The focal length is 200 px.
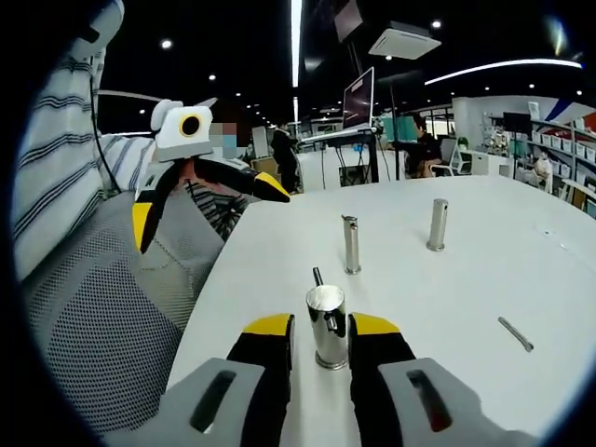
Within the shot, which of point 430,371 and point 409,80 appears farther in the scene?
point 409,80

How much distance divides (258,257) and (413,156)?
2404mm

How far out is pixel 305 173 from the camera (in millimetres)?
2049

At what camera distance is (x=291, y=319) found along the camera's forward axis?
0.340ft

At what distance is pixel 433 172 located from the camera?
1807 mm

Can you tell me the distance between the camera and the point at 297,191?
3.709 m

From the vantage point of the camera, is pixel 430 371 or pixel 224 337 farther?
pixel 224 337

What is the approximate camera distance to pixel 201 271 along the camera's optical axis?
0.854 ft

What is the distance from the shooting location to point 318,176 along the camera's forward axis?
2.034m

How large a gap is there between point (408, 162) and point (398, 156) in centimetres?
60.6

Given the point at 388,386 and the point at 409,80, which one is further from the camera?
the point at 409,80

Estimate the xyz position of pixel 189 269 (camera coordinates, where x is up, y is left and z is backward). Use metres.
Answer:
(-0.061, 0.178, -0.245)

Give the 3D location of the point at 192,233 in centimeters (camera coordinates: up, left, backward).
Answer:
(-0.8, 19.5, -28.2)

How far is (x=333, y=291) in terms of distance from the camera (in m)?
0.097

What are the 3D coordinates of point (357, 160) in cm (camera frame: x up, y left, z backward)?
(69.4, -47.3, -191.0)

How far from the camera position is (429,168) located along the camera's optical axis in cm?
179.8

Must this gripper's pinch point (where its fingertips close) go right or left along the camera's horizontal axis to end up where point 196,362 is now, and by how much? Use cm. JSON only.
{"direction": "left", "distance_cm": 10.0}

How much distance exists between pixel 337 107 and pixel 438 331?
18.443ft

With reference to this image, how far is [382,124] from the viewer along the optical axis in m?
1.693

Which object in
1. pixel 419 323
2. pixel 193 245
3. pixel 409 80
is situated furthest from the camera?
pixel 409 80

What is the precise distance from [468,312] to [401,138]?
1.845 m

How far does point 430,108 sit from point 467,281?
629.7cm

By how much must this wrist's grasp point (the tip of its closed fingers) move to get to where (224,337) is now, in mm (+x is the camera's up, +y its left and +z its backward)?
(-35, 80, -18)

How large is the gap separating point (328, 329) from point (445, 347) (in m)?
0.100

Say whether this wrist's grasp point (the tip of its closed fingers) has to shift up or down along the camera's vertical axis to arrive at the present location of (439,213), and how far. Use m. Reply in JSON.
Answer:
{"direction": "up", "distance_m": 0.079}

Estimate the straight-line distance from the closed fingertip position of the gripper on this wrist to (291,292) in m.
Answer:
0.073

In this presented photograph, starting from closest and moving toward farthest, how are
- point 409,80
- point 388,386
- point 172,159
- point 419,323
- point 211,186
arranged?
point 388,386 → point 419,323 → point 172,159 → point 211,186 → point 409,80
